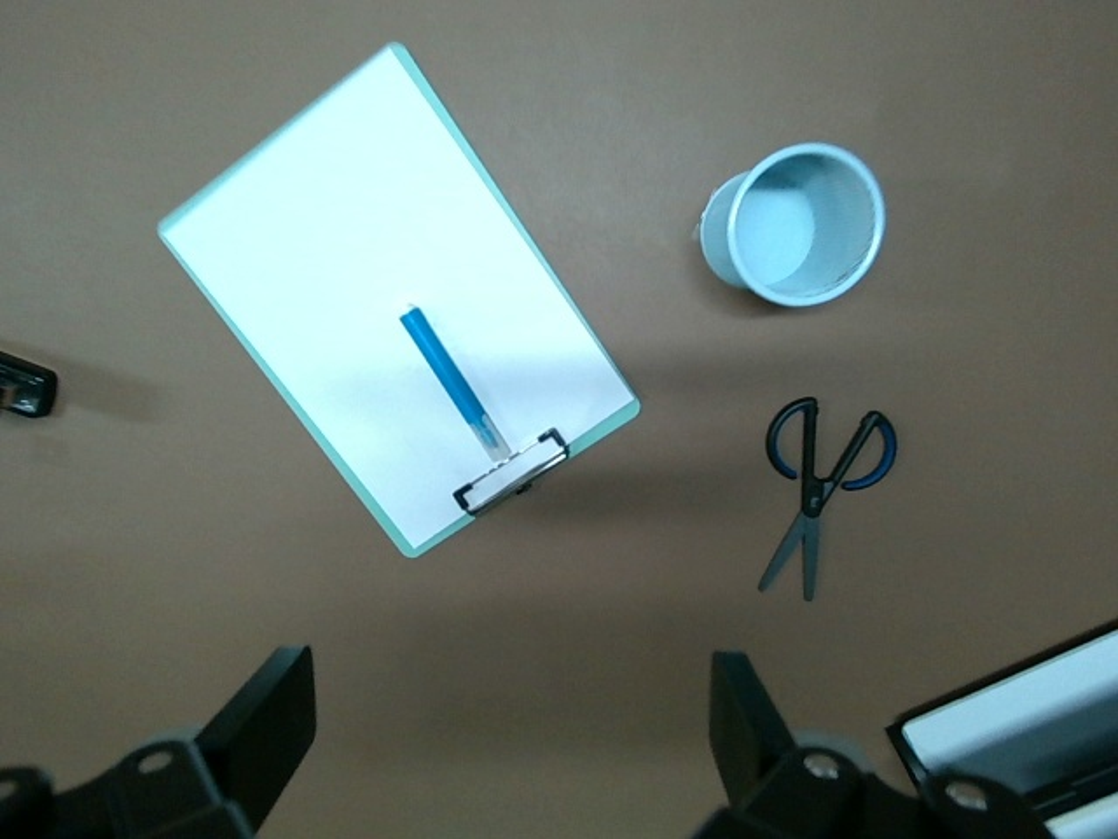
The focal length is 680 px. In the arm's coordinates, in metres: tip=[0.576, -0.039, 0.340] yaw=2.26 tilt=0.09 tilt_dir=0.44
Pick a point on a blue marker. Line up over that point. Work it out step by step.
Blue marker: at (444, 367)
Spot straight below the gripper: (554, 407)
Gap right in the image ≈ -0.079 m
Gap up in the image ≈ 0.033 m
Image right, in the arm's axes = (cos(yaw), sin(yaw)) = (cos(2.26), sin(2.26)) = (-0.636, 0.772)
Image up, in the arm's axes = (-sin(yaw), cos(yaw)) = (-0.772, -0.636)
Move = gap right × image right + gap up × image up = -0.079 × (-0.636, 0.772) + 0.033 × (-0.772, -0.636) = (0.025, -0.082) m
Goal = tip + move = (0.576, -0.039) + (0.025, -0.082) = (0.601, -0.121) m
Length of the move = √(0.025² + (-0.082)²) = 0.086 m
Lined up already (within 0.02 m)? 0.086 ≥ 0.02, so no
